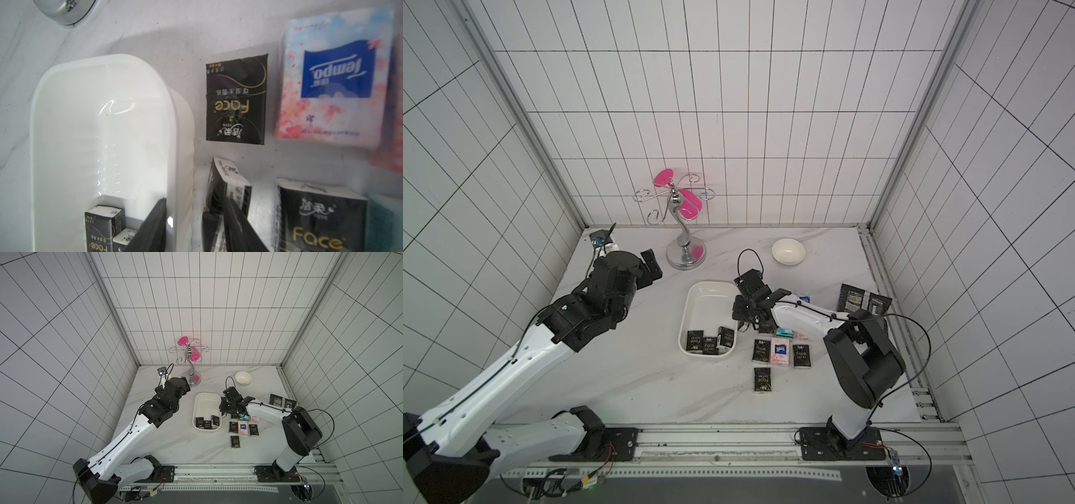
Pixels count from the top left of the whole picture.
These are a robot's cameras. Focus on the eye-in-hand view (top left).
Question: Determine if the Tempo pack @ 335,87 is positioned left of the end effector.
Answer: no

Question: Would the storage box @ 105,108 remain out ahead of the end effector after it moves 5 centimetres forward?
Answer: yes

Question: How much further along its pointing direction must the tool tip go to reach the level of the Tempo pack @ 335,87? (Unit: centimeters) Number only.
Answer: 2.0

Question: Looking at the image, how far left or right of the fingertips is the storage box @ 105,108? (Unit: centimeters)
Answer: 11.7 to the left

